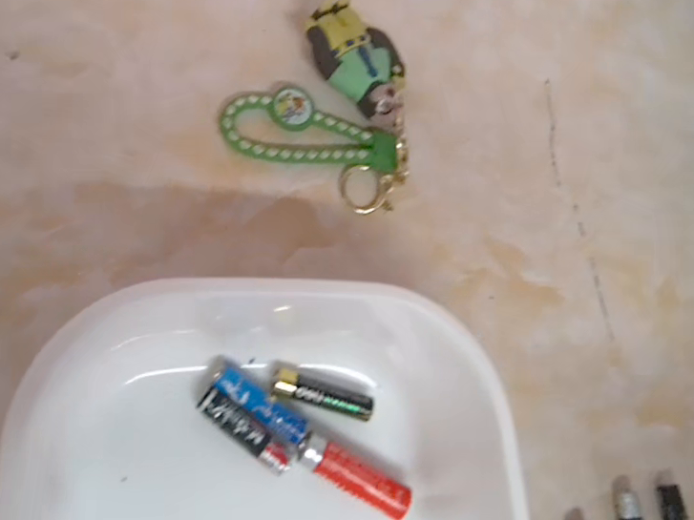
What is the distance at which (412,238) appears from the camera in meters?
0.321

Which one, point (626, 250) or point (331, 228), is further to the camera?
point (626, 250)

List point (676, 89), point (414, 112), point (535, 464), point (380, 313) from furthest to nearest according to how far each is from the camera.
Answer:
point (676, 89) > point (414, 112) > point (535, 464) > point (380, 313)

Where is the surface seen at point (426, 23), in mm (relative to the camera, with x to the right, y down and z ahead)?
(45, -128, 367)

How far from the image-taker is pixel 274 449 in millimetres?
258

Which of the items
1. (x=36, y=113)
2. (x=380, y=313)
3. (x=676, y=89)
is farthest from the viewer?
(x=676, y=89)

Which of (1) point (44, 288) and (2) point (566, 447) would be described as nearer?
(1) point (44, 288)

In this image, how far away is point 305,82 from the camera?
1.070ft

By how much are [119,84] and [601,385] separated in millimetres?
273

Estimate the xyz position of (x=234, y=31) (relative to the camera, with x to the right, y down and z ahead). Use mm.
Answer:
(-58, -110, 322)

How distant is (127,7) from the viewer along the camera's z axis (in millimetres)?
306

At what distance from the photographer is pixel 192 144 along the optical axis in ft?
0.970

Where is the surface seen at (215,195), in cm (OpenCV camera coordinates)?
(-6.1, -2.8, 29.3)

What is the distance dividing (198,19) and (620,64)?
0.266 metres

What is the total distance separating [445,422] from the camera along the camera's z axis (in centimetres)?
26.6

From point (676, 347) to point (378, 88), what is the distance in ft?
0.678

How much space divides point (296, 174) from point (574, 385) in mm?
169

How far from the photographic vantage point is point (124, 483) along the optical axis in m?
0.244

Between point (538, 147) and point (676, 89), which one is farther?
point (676, 89)

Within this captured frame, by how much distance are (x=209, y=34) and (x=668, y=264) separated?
10.95 inches

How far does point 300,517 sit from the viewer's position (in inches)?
10.34

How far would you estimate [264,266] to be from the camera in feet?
0.954

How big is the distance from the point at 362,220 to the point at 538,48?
16.8 cm
